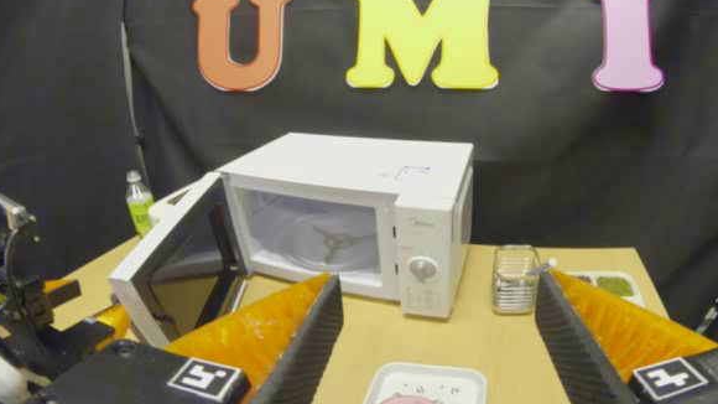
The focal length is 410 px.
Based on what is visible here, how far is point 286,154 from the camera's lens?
74.3cm

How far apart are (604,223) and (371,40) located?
0.74m

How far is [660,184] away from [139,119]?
132.1 cm

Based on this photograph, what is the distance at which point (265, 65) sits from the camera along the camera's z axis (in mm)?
865

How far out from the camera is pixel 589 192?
2.615 feet

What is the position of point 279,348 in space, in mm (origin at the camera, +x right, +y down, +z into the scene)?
(-24, 49, 107)

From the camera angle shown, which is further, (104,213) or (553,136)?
(104,213)

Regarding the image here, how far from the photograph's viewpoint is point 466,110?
0.82 metres

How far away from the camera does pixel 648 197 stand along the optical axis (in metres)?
0.75

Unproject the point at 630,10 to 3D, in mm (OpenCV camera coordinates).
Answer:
(555, -428, 578)

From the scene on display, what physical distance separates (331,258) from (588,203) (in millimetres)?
592

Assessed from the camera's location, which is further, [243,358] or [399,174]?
[399,174]

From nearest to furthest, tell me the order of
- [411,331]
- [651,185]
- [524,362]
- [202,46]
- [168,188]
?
[524,362] → [411,331] → [651,185] → [202,46] → [168,188]

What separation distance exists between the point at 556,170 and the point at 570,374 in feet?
2.66

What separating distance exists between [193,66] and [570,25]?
880 mm

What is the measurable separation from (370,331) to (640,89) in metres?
0.76

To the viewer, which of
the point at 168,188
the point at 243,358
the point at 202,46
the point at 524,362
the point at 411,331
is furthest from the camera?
the point at 168,188

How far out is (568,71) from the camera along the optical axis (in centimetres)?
69.8

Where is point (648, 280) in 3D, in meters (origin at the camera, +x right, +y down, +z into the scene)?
(0.541, 0.207, 0.609)

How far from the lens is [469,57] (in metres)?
0.77

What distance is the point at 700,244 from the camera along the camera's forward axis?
743mm

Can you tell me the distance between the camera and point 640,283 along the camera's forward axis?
1.993 ft

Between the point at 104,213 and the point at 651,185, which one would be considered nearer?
the point at 651,185
